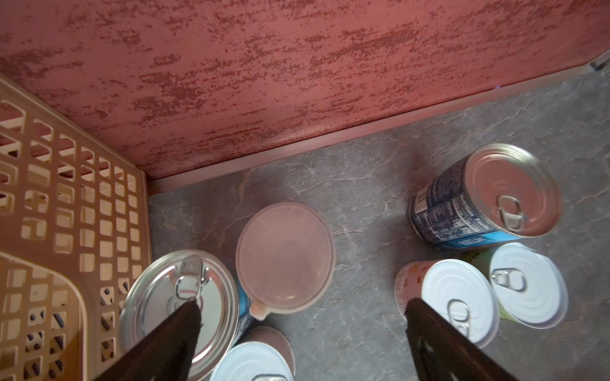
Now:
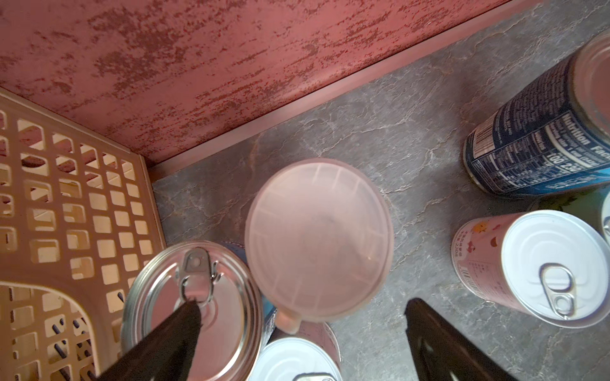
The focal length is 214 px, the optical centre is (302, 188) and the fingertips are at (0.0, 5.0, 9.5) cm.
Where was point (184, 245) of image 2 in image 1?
[183, 252]
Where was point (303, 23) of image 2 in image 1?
[297, 96]
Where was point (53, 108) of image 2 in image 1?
[86, 127]
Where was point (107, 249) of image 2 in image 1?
[107, 250]
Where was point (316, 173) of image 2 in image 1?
[290, 212]
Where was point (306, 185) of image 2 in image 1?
[282, 219]
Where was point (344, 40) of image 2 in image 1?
[328, 109]
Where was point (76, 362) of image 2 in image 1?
[47, 354]
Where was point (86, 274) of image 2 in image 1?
[88, 269]
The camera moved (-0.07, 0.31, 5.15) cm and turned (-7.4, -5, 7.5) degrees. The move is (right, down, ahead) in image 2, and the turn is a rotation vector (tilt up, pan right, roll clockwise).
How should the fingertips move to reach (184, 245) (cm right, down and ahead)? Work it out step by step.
Same point in image 1: (183, 252)
Lens distortion: small
Without the rotation = (183, 252) rotated by (7.4, 5, -7.5) degrees = (217, 234)
Shift in x = 217 - 184 = 33 px
Pixels from centre = 217 - 302 = -85 px
Depth = (focal length * move right - pixels from centre * move ahead) / shift = (214 * (-0.07) - (-85) * 5.15) / 33 = (-14.98 - (-437.75)) / 33 = 422.77 / 33 = 12.8 cm
Right of the camera: about -7.0 cm
Down from the camera: about 3.2 cm
Offset = (right, down, depth) - fingertips = (-7.0, 3.2, 12.8) - (0.0, 5.0, 9.5) = (-7.0, -1.8, 3.3) cm
Between the fingers? no
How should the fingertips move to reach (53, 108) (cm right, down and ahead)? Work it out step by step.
Same point in image 1: (86, 127)
Lens distortion: small
Without the rotation = (86, 127) rotated by (7.4, 5, -7.5) degrees = (107, 129)
Shift in x = 107 - 53 = 54 px
Pixels from centre = 107 - 302 = -195 px
Depth = (focal length * move right - pixels from centre * move ahead) / shift = (214 * (-0.07) - (-195) * 5.15) / 54 = (-14.98 - (-1004.25)) / 54 = 989.27 / 54 = 18.3 cm
Right of the camera: about -21.4 cm
Down from the camera: about -6.4 cm
Offset = (right, down, depth) - fingertips = (-21.4, -6.4, 18.3) - (0.0, 5.0, 9.5) = (-21.4, -11.4, 8.8) cm
Between the fingers? no
